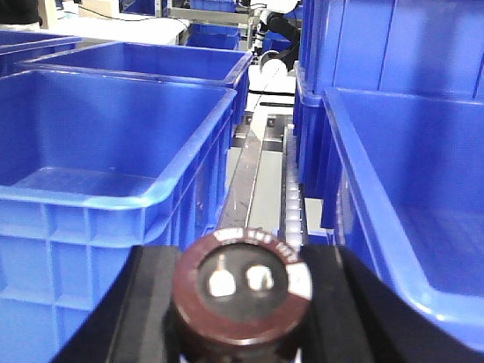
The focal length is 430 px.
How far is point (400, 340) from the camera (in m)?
0.071
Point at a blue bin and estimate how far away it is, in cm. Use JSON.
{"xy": [83, 167], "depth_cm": 69.1}
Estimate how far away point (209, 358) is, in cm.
7.7
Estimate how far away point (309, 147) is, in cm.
66.5
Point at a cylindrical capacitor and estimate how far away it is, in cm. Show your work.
Location: (243, 289)
Edge pixels: (174, 306), (308, 306)
Size in pixels = 308 - 174 = 134 px
Real size ≈ 2.5 cm
Distance from the camera = focal length * real size / size in pixels = 430 * 2.5 / 134 = 8.0 cm
